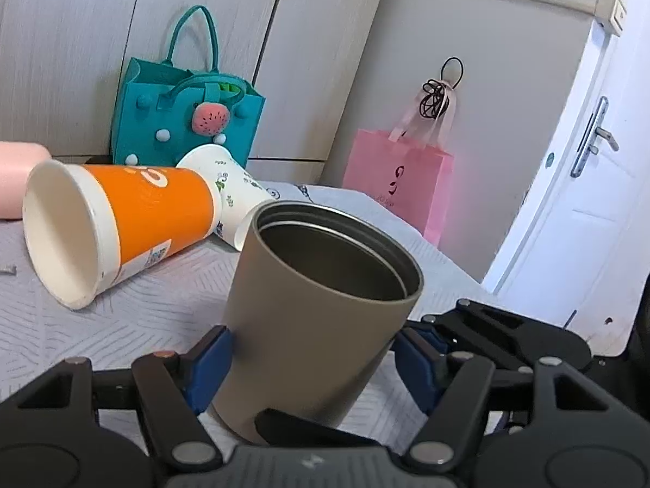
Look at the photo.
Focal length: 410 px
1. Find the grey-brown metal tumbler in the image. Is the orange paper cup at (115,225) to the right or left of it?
Left.
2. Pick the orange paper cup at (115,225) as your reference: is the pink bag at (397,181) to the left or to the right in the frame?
Right.
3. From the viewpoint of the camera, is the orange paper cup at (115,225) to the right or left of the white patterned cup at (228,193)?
Left.
